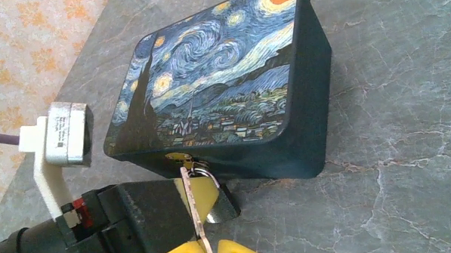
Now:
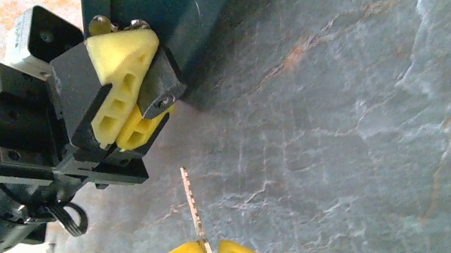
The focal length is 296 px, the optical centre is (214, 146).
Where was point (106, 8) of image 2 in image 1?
moved
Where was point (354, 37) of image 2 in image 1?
[336, 182]
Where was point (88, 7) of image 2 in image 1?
moved
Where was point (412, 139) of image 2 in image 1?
out of view
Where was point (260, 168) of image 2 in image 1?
out of view
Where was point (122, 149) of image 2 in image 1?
hidden
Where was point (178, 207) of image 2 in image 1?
out of view
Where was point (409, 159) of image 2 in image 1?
out of view
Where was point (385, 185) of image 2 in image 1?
out of view
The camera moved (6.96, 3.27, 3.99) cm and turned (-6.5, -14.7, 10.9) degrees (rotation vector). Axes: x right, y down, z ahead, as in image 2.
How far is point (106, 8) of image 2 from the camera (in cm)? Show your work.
Match in image 1: it moved, so can't triangulate
Estimated depth ≈ 15.8 cm
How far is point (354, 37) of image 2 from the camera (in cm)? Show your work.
Match in image 1: (336, 182)
Lens distortion: small
Corrected for the turn = (336, 182) rotated by (6.5, 14.7, -10.9) degrees = (439, 116)
Shift in x = 439 - 354 = 85 px
Pixels from centre = 439 - 214 = 225 px
Depth = (focal length × move right - pixels from centre × move ahead) / shift = (296 × 6.96 - 225 × 3.99) / 85 = (2060.16 - 897.75) / 85 = 1162.41 / 85 = 13.7 cm
